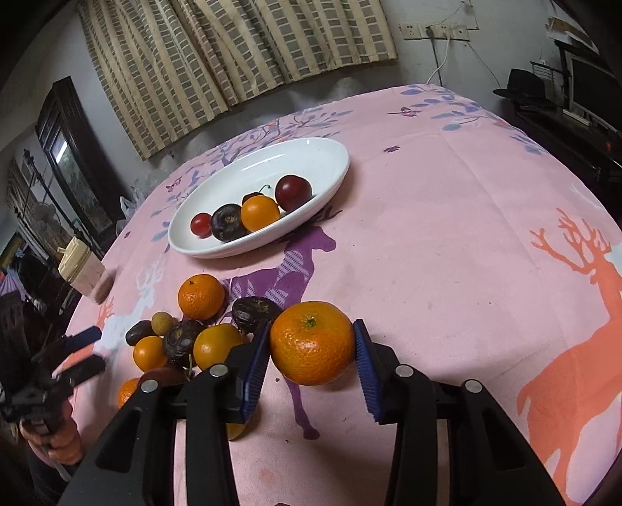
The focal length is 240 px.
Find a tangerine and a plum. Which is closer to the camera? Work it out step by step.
Tangerine: at (312, 343), depth ≈ 10.0 cm
Plum: at (292, 193), depth ≈ 23.1 cm
Comparison: 10.0 < 23.1
Closer: tangerine
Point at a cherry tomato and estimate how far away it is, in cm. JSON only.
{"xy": [200, 224], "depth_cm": 27.0}
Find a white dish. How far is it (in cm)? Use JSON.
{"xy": [218, 249], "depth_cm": 20.4}
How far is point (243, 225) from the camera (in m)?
0.239
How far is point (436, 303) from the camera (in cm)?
13.8
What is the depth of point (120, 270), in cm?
35.7
